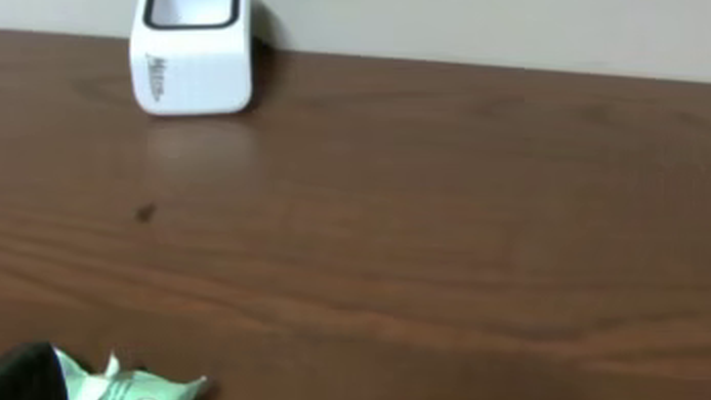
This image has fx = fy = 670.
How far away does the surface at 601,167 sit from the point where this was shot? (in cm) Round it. ~45 centimetres
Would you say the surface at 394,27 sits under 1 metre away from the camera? Yes
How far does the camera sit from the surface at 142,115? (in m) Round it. ~0.51 metres
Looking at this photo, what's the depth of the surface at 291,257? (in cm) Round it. ~38 centimetres
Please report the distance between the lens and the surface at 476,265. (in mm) ~367 millimetres
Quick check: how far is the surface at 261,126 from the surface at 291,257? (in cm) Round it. ~15 centimetres
